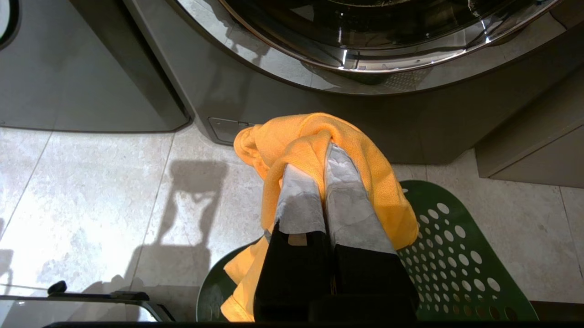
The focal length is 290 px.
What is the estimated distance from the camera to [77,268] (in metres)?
0.66

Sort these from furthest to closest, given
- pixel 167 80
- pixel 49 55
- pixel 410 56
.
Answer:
pixel 167 80 > pixel 49 55 > pixel 410 56

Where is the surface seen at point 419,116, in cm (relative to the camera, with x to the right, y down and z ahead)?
(23.1, -8.6, 54.4)

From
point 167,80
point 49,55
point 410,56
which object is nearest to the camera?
point 410,56

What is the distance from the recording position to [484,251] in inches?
15.83

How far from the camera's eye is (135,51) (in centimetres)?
53.6

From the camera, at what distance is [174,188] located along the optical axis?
0.74 meters

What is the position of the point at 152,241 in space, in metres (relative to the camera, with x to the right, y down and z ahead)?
(-0.327, 0.180, 0.686)

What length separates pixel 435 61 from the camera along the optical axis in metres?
0.39

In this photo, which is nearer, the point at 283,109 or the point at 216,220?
the point at 283,109

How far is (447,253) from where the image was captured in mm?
480

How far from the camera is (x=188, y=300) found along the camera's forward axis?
637 millimetres

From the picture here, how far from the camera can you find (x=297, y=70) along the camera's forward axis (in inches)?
17.48

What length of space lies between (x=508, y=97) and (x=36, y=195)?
1040mm

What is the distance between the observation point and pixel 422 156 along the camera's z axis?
698 mm

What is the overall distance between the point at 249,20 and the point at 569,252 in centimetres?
87.5

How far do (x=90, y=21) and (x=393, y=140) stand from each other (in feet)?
1.91

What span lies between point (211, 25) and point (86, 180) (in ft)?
1.93

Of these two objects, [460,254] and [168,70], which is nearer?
[460,254]

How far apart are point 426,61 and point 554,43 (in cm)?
15.7

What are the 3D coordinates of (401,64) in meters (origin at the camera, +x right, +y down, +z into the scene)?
(0.147, -0.135, 0.404)

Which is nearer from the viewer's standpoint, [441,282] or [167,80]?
[441,282]

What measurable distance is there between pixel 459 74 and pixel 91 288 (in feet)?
2.69
